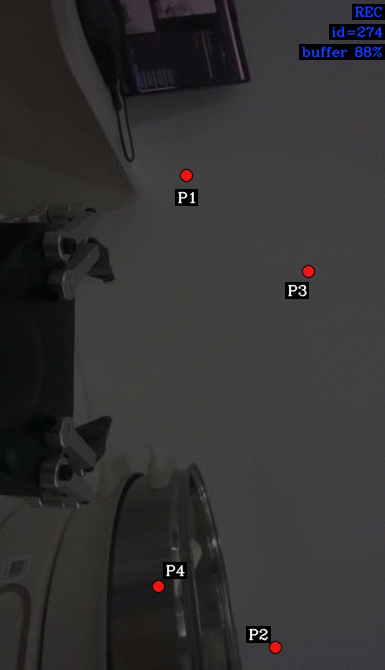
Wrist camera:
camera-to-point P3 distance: 680 mm.
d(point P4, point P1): 680 mm.
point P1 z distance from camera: 700 mm.
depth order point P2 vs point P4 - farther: Point P2.
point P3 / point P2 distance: 716 mm.
